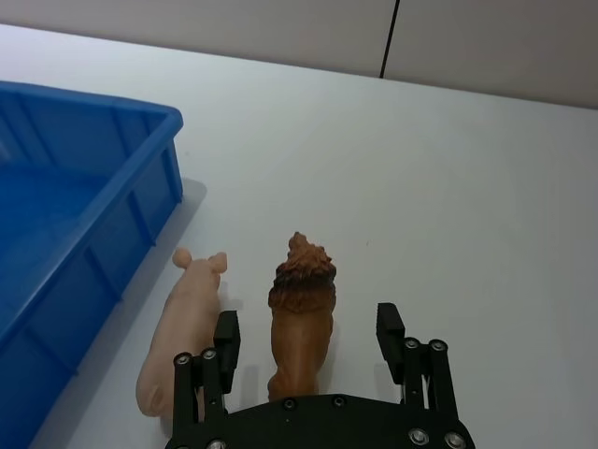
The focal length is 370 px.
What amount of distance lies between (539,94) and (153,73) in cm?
48.0

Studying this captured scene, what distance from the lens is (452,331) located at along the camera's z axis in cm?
24.0

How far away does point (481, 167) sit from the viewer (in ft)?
1.198

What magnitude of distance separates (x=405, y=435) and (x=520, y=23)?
1.549 feet

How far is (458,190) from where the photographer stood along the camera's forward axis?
1.118ft

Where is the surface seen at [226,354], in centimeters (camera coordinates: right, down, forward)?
(-2.9, 5.4, 15.3)

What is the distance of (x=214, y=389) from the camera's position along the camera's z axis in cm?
13.3

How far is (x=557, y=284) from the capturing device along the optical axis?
27.4 centimetres

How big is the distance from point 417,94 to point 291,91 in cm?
15.3

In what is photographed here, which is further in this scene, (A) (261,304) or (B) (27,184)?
(B) (27,184)

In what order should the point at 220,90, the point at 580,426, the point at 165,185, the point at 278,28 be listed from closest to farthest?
the point at 580,426 < the point at 165,185 < the point at 220,90 < the point at 278,28

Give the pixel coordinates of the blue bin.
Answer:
(56, 234)

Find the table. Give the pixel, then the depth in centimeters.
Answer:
(486, 186), 34.8 centimeters

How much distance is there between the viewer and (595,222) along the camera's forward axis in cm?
32.5

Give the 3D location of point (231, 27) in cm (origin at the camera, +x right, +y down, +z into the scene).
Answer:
(-8.6, -25.6, 47.5)

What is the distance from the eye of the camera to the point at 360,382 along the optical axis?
0.699 feet

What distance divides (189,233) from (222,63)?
287 mm

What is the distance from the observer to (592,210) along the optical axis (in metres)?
0.335

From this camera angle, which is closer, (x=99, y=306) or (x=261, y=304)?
(x=99, y=306)
